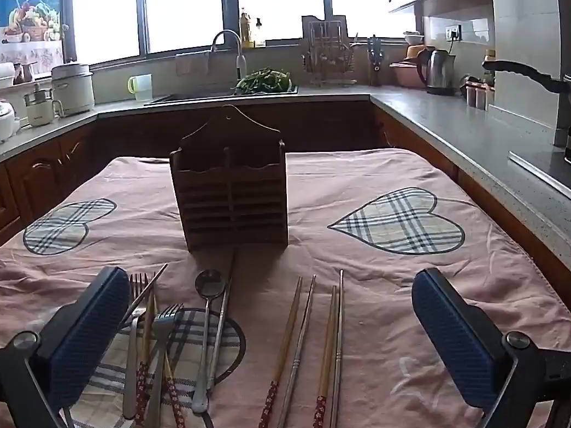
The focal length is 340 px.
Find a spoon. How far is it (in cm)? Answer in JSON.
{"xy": [209, 283], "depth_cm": 35.8}
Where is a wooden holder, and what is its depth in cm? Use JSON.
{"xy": [228, 169], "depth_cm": 42.2}
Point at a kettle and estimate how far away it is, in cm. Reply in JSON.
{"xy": [434, 63], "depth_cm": 146.3}
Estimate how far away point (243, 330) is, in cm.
30.7
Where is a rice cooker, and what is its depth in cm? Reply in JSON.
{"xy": [72, 78], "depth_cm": 166.1}
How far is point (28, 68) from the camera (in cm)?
171.2
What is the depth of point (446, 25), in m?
1.67
